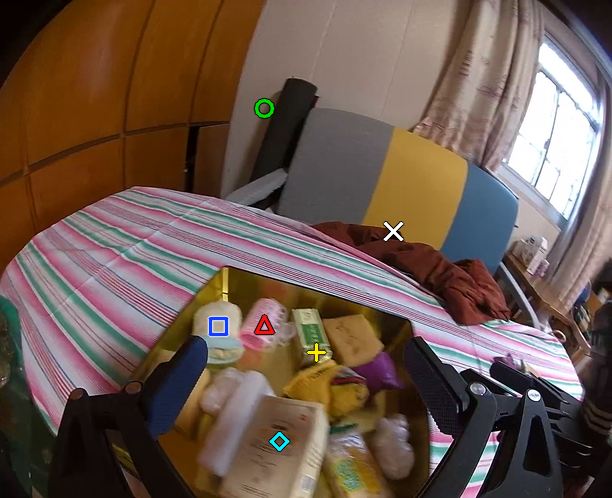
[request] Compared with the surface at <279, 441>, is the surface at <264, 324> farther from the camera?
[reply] yes
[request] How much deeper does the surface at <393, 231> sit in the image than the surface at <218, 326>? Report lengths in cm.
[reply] 40.5 cm
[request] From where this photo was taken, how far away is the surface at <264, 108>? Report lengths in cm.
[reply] 109.0 cm
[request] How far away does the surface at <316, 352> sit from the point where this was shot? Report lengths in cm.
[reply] 25.4 cm
